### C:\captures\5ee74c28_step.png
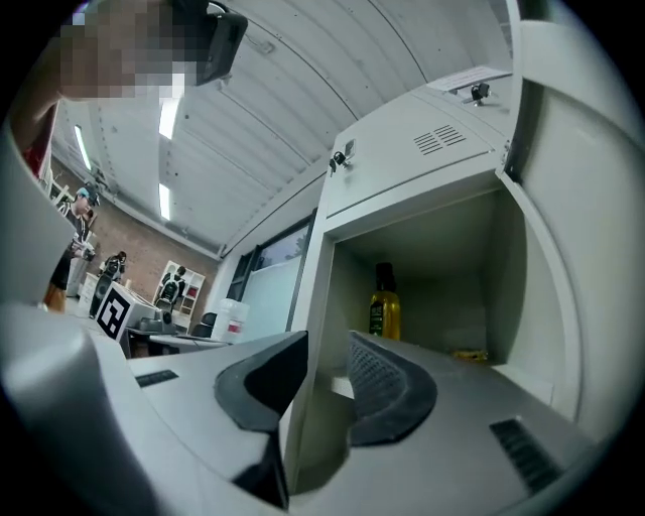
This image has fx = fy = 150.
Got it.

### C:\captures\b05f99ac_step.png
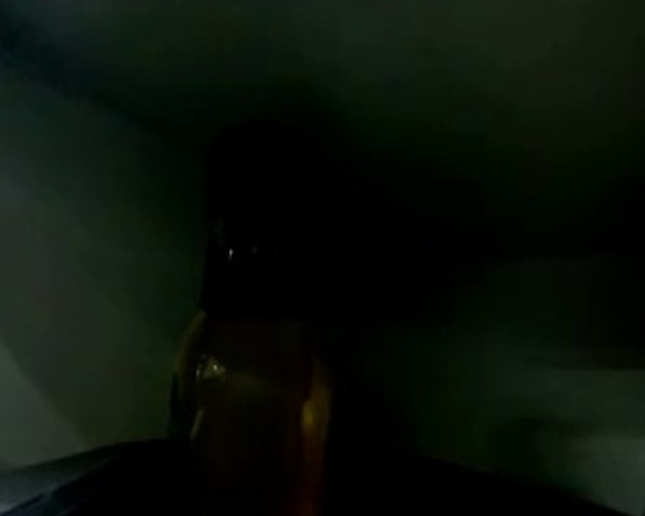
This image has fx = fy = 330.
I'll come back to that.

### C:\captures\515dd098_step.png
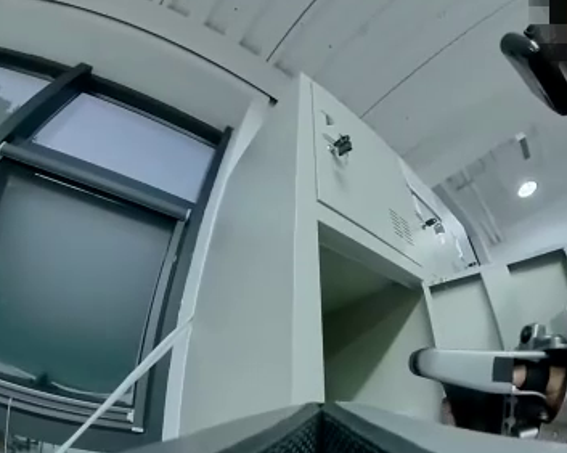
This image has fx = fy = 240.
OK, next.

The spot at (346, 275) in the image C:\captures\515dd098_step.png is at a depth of 40.5 cm.
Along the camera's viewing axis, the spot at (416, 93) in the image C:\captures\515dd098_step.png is 154.1 cm out.
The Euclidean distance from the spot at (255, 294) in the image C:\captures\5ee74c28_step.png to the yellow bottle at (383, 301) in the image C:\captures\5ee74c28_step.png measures 241.6 cm.
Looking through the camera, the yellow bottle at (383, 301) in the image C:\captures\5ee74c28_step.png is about 25.8 cm away.
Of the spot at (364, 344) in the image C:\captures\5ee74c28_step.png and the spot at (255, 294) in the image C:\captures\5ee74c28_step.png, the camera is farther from the spot at (255, 294) in the image C:\captures\5ee74c28_step.png.
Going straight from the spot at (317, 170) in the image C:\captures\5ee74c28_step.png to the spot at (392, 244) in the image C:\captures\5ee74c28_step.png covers 166.2 cm.
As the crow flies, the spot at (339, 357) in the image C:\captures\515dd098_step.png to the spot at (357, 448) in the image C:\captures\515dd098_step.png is 47.1 cm.
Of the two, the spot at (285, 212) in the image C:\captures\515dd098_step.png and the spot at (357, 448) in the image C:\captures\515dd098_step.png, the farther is the spot at (285, 212) in the image C:\captures\515dd098_step.png.
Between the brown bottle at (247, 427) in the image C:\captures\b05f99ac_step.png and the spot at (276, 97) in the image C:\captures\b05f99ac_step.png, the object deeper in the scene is the spot at (276, 97) in the image C:\captures\b05f99ac_step.png.
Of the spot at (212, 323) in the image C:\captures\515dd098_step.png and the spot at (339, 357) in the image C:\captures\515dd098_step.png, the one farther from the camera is the spot at (339, 357) in the image C:\captures\515dd098_step.png.
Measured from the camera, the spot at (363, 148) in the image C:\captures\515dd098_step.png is 51.9 cm away.
